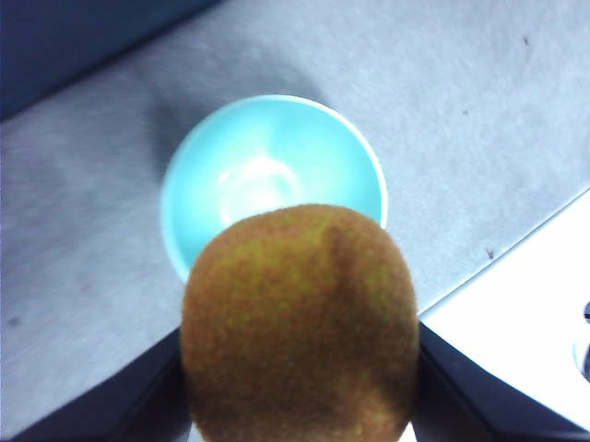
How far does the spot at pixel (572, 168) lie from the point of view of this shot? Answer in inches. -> 13.0 in
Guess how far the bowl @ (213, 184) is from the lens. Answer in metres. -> 0.267 m
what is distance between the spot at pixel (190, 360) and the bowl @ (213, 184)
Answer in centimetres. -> 19.2 cm
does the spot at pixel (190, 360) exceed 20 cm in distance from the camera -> no
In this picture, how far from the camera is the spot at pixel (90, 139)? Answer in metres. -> 0.251 m
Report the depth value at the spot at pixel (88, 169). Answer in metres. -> 0.252 m
